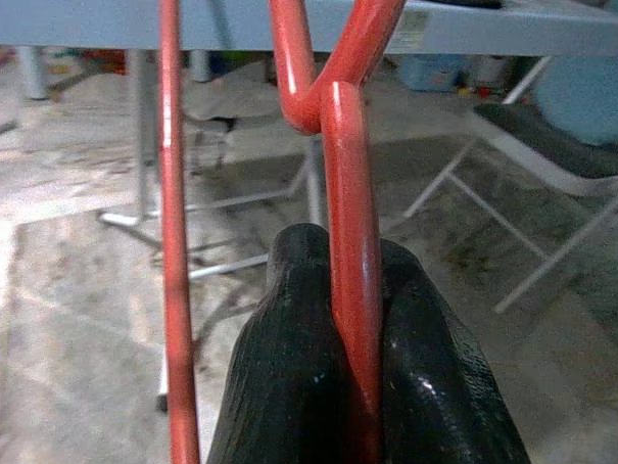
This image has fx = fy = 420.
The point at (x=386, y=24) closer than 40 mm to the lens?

No

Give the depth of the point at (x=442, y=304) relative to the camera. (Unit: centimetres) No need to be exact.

7 cm, roughly.

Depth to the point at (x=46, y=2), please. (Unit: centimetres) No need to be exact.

The camera is 22 cm from the point at (x=46, y=2).

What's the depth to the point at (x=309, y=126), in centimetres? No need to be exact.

7 cm from the camera.

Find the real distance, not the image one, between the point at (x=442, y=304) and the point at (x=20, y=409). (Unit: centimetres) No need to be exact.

Estimated: 92 cm.

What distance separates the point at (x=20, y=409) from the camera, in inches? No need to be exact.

It's about 29 in away.

